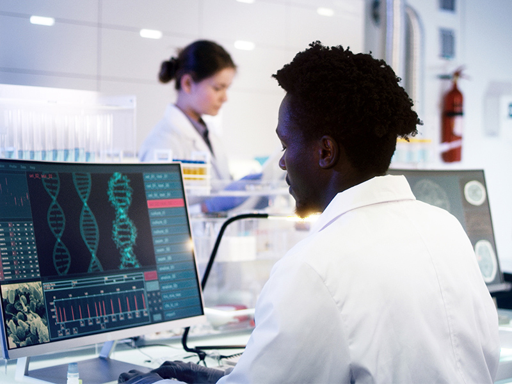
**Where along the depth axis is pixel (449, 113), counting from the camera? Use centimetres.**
405.3 centimetres

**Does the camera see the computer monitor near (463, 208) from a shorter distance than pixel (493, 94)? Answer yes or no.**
yes

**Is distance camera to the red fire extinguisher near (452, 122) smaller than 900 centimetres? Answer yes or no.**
yes

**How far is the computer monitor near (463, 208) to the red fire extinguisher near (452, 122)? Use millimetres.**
1830 millimetres

